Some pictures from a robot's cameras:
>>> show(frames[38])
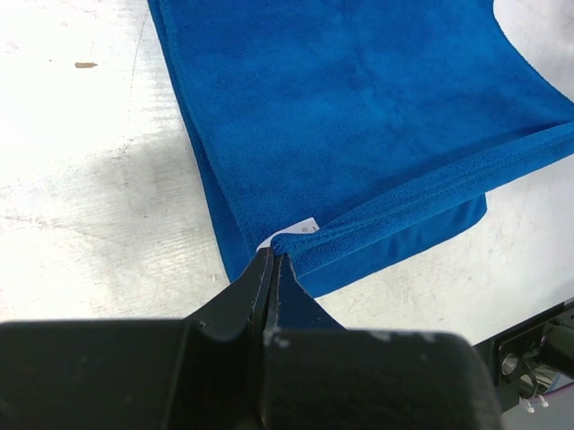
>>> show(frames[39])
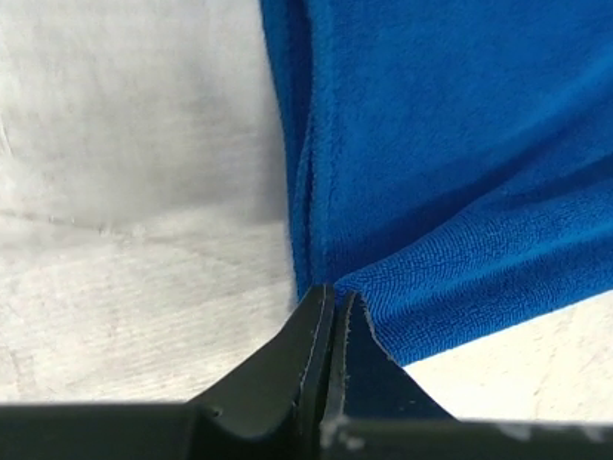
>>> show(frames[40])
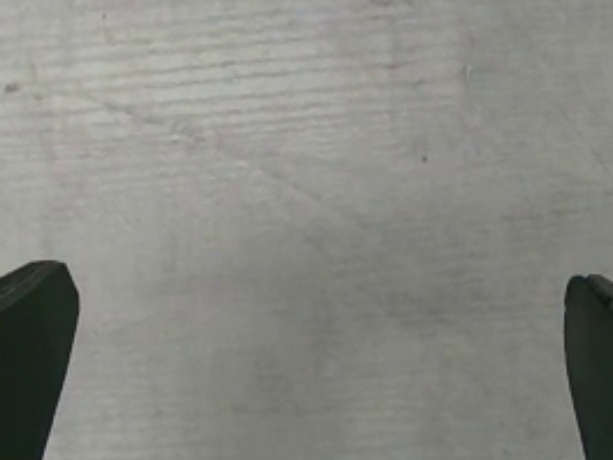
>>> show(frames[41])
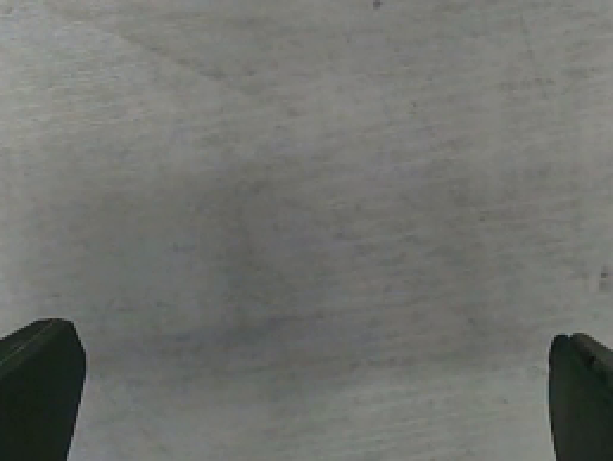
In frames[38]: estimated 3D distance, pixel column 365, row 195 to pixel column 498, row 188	9.4 in
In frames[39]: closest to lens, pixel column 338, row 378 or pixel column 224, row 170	pixel column 338, row 378
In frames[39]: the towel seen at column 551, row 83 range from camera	7.2 in
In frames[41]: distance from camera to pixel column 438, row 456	7.7 in
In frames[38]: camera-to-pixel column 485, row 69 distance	11.5 in
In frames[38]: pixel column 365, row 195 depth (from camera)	9.5 in
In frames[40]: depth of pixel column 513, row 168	9.9 in
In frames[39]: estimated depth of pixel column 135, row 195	6.6 in
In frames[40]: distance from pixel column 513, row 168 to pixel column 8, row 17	5.7 in
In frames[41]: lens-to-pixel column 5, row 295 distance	6.9 in
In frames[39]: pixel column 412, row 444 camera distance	1.2 in
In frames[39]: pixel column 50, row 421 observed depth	1.3 in
